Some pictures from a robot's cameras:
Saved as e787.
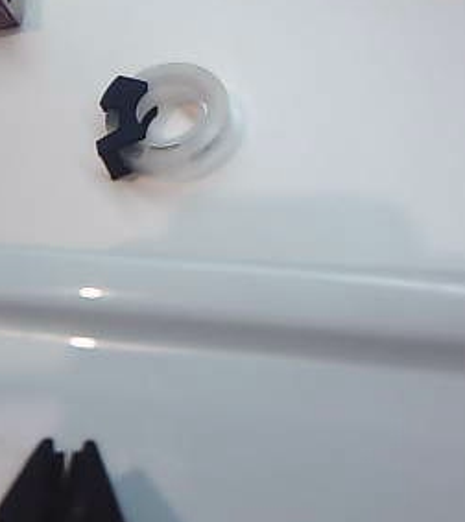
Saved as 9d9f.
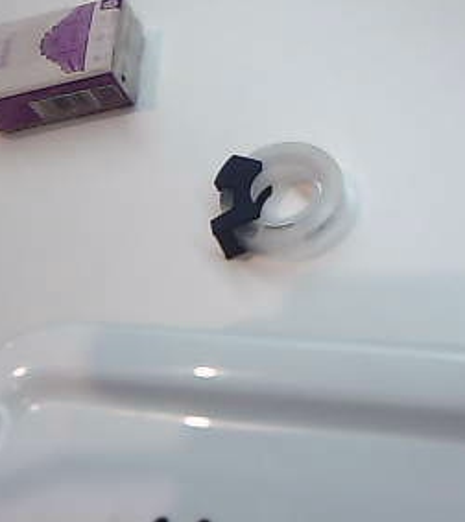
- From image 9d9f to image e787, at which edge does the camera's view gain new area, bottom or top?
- bottom
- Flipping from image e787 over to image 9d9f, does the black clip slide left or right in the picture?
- right
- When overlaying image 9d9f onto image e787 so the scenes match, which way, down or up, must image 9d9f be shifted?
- up
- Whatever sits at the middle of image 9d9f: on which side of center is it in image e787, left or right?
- left
